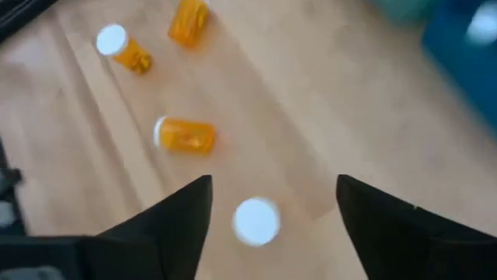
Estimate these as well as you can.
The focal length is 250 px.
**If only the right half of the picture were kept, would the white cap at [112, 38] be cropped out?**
Yes.

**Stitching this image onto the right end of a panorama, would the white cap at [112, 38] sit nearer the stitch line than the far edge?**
Yes.

